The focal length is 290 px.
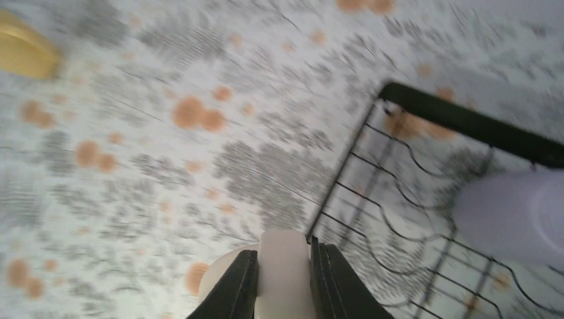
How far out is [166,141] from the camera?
39.4cm

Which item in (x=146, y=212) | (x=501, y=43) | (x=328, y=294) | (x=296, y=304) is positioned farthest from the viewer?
(x=146, y=212)

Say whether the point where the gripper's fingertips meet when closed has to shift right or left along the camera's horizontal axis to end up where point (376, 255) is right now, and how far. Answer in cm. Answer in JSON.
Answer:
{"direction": "right", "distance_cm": 9.9}

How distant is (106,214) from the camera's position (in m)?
0.395

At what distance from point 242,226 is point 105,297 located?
21.1 cm

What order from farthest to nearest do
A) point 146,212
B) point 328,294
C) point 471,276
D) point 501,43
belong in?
point 146,212 → point 501,43 → point 471,276 → point 328,294

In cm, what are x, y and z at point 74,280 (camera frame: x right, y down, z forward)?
(-28.6, 16.2, 38.7)

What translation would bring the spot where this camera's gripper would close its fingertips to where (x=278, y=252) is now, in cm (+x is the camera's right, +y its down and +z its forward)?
(-0.4, -0.3, 0.2)

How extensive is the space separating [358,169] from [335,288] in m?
0.276

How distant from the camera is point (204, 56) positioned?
40.6 cm

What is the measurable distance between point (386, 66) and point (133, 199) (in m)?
0.374

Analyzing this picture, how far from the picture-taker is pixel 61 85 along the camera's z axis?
45.8 cm

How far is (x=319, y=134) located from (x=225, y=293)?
0.975 feet

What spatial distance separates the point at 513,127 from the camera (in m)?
0.235

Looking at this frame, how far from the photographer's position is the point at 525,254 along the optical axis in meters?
0.196

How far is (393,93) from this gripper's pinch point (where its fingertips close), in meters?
0.238

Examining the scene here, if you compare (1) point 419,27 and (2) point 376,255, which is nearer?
(2) point 376,255

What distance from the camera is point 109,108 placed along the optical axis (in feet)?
1.401

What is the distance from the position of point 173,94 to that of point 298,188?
0.740 feet

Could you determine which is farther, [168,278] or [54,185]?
[54,185]

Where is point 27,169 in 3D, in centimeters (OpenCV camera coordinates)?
(-39.9, 1.2, 44.1)

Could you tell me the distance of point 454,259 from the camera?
11.51 inches

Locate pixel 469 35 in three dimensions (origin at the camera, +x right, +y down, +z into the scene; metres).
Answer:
(0.218, -0.148, 0.330)

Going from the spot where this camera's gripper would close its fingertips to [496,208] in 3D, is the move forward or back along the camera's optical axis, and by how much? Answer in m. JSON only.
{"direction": "forward", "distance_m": 0.115}

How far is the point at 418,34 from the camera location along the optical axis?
0.344 m

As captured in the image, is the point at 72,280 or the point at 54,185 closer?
the point at 72,280

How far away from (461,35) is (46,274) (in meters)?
0.629
